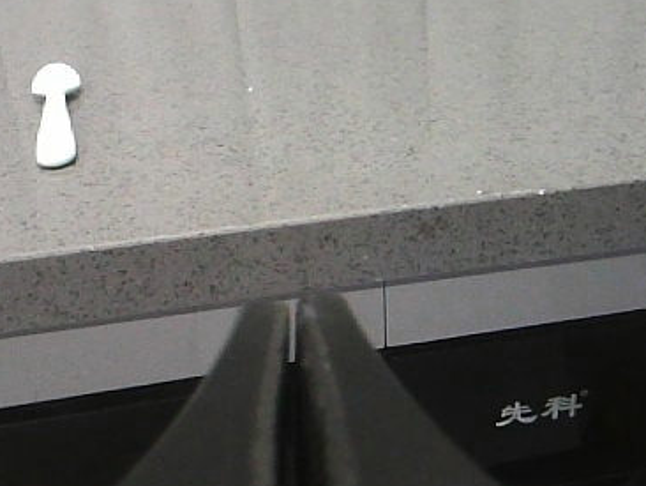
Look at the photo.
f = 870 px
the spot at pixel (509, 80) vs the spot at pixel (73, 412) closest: The spot at pixel (73, 412)
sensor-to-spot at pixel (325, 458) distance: 3.7 inches
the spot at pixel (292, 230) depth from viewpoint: 16.3 inches
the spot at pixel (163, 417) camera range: 18.2 inches
